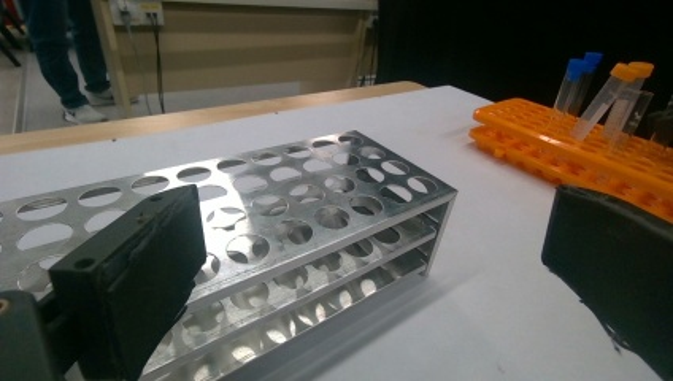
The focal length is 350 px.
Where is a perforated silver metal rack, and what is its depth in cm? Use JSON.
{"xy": [326, 211], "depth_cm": 18.0}
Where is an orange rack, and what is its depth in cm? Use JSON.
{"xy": [524, 137], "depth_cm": 38.9}
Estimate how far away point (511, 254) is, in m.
0.280
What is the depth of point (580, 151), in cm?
35.4
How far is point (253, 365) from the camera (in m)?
0.178
